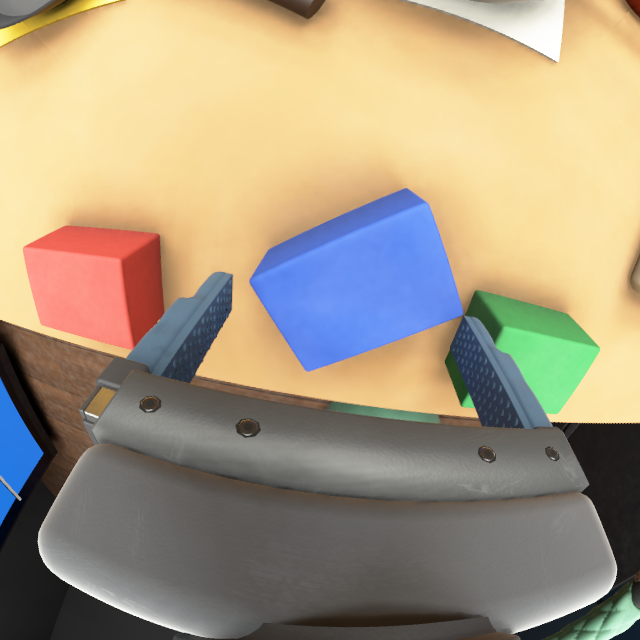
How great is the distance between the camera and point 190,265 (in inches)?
7.40

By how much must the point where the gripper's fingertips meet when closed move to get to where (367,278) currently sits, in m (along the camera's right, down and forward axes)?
(0.007, -0.014, -0.014)

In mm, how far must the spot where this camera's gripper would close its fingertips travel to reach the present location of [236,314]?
85

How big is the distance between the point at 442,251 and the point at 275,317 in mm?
81

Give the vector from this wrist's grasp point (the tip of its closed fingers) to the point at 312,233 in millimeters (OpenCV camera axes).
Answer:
(-17, -40, 7)

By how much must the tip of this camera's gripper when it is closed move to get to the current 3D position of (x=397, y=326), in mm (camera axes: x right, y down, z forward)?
(23, 7, -3)

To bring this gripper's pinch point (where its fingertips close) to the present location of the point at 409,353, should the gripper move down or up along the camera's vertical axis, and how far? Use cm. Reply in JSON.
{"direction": "down", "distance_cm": 2.6}

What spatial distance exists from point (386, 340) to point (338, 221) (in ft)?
0.206

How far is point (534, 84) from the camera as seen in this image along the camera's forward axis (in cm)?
11.7

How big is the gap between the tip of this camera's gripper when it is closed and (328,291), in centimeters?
1.6

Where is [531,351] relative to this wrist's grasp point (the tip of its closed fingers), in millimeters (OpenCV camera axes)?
(103, 21, 0)

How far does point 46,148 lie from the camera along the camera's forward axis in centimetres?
14.5

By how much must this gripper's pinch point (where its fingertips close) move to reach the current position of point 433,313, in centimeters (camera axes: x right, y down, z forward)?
(3.9, 0.1, -0.8)

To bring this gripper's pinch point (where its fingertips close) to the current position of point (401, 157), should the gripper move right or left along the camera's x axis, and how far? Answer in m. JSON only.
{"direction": "right", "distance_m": 0.028}

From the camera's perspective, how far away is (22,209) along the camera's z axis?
16.7 centimetres

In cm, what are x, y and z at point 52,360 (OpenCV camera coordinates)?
(-149.2, 22.6, 137.6)

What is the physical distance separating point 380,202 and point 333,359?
8.2 cm

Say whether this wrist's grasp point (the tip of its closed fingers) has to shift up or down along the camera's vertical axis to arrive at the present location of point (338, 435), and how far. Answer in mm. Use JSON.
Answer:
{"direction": "down", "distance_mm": 26}

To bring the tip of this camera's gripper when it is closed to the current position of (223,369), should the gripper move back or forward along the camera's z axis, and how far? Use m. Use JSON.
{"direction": "forward", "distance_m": 0.077}

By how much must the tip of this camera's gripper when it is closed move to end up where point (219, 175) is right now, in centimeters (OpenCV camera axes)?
(-6.8, -7.5, 0.7)
